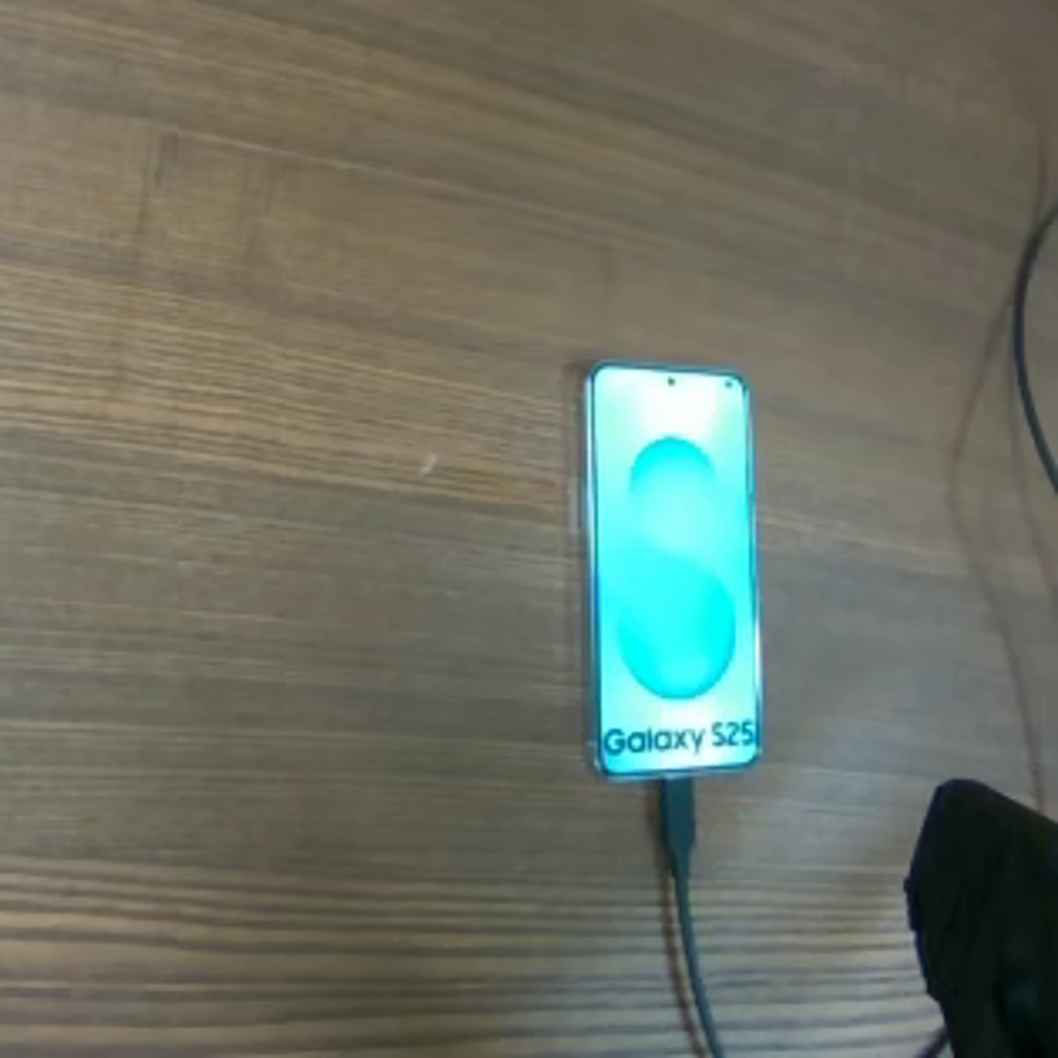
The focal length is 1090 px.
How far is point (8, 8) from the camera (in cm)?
33.5
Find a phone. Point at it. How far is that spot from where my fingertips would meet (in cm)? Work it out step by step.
Where the fingertips would meet: pixel (384, 841), depth ≈ 9.5 cm
Phone: pixel (673, 542), depth ≈ 39.3 cm
Forward = object depth − fingertip depth = 39.3 − 9.5 = 29.8 cm
Right of the fingertips ≈ 10.1 cm
Down from the fingertips ≈ -0.2 cm
Distance = √(forward² + right² + down²) = √(29.8² + 10.1² + (-0.2)²) = 31.5 cm
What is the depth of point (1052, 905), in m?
0.076
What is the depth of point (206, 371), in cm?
34.4
